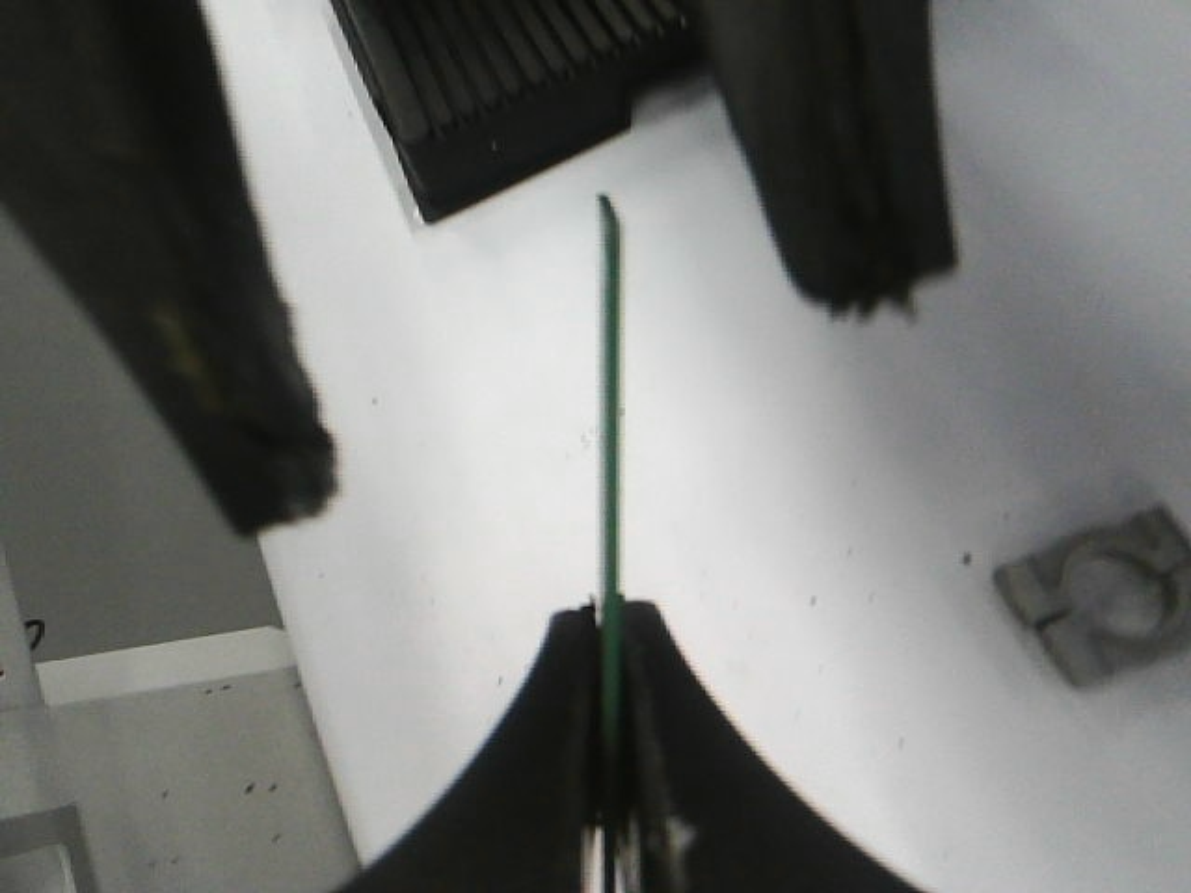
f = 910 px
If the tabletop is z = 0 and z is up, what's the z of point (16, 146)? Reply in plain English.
Its height is 21.6 cm.
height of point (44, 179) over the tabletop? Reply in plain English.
Its height is 21.4 cm.
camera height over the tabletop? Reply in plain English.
It's 27.9 cm up.
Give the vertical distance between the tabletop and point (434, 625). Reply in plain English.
It's 0.0 cm up.
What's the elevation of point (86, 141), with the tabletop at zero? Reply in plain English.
It's 21.5 cm up.
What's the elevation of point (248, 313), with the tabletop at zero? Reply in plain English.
Its height is 19.7 cm.
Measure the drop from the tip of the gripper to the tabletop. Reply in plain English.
The tips are 16.1 cm up.
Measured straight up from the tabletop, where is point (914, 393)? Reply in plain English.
It's 0.0 cm up.
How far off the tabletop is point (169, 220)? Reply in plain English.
It's 20.8 cm up.
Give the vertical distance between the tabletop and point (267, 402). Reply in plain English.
Its height is 19.2 cm.
